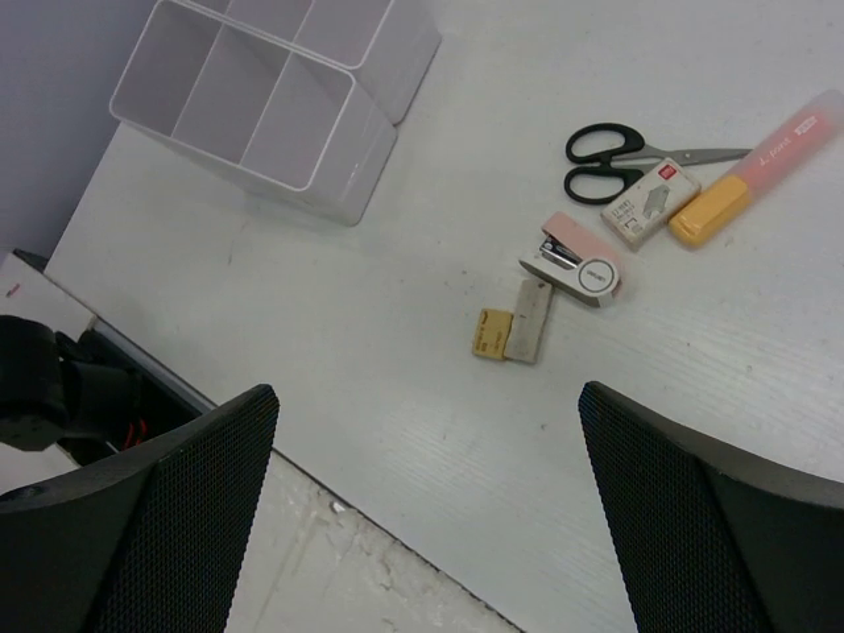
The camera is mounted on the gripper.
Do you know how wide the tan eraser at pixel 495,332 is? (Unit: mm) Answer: About 22 millimeters across.
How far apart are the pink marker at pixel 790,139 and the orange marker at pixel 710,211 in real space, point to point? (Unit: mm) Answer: About 62 millimeters, straight-line.
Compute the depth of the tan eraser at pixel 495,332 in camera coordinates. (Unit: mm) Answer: The camera is 346 millimeters from the tan eraser at pixel 495,332.
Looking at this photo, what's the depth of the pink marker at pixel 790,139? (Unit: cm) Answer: Its depth is about 29.9 centimeters.
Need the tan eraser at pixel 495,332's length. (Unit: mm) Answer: It's 32 millimeters long.
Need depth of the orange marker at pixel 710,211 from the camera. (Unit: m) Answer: About 0.304 meters from the camera.
